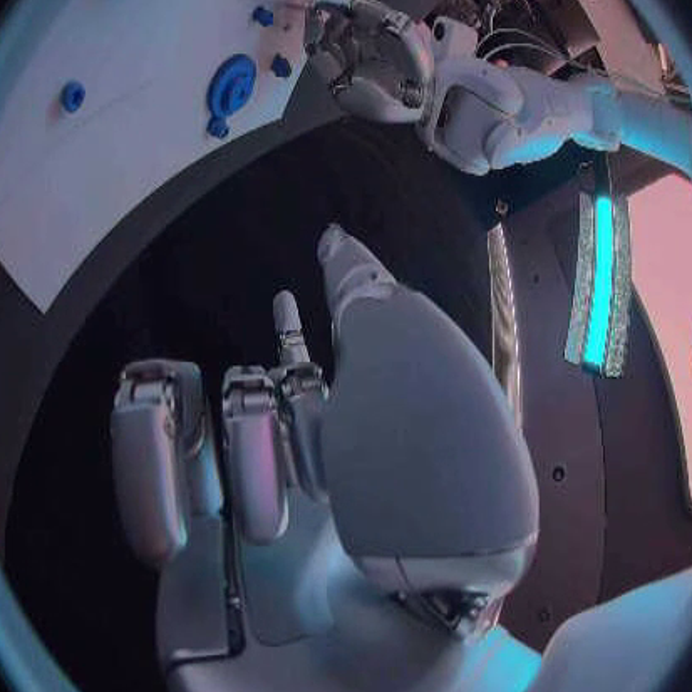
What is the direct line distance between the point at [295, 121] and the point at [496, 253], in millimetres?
2465 millimetres
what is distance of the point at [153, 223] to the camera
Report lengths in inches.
9 inches
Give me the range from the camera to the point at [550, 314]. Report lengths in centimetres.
135 centimetres
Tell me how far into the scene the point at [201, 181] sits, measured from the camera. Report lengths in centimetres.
27 centimetres
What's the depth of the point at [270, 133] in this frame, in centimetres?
34 centimetres
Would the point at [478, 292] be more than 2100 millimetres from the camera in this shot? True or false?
false
